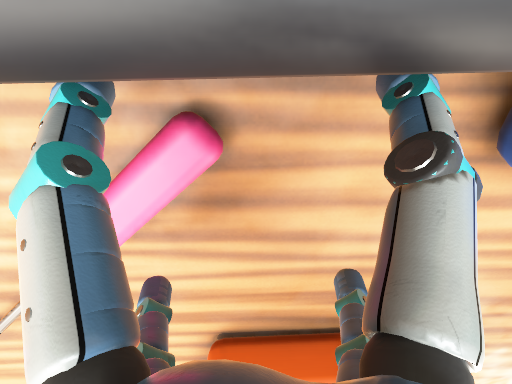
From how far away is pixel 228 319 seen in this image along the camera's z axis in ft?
0.801

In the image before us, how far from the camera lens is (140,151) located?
0.142 m

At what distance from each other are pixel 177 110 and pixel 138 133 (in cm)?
2.5

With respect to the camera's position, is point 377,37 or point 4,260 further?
point 4,260

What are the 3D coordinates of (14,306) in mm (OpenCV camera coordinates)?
(-178, 84, 207)

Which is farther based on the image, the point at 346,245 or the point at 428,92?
the point at 346,245

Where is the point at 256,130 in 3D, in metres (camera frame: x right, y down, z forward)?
(0.000, -0.033, 0.150)

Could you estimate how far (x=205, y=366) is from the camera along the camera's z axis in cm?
3.4

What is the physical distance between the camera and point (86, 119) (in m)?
0.072

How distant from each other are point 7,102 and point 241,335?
23.9 centimetres

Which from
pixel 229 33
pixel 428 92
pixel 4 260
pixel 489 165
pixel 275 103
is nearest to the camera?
pixel 229 33

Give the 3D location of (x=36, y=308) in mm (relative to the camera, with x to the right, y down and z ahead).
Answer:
(-34, 18, 43)

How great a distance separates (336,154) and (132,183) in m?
0.111

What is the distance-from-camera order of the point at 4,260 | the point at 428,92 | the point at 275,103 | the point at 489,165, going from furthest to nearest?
the point at 4,260, the point at 489,165, the point at 275,103, the point at 428,92

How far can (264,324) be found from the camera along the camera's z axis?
251mm

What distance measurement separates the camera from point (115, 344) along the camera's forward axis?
0.142 feet

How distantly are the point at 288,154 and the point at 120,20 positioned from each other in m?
0.120

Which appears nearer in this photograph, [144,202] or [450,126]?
[450,126]

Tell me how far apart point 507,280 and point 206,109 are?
0.888 ft

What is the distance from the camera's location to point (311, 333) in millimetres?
262

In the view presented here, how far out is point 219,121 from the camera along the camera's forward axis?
146mm

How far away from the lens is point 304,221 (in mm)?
186

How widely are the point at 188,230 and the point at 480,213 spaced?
19.5cm
